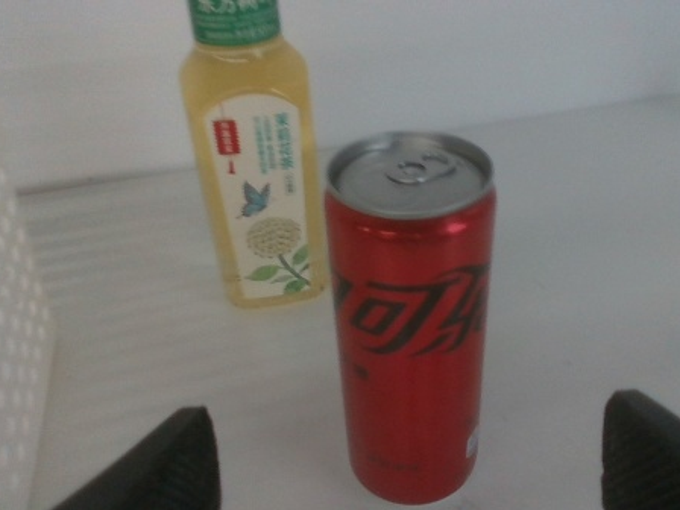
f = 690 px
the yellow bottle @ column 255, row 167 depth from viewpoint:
34.0 cm
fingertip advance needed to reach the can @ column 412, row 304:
10.0 cm
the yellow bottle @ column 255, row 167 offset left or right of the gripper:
Left: 7.2 cm
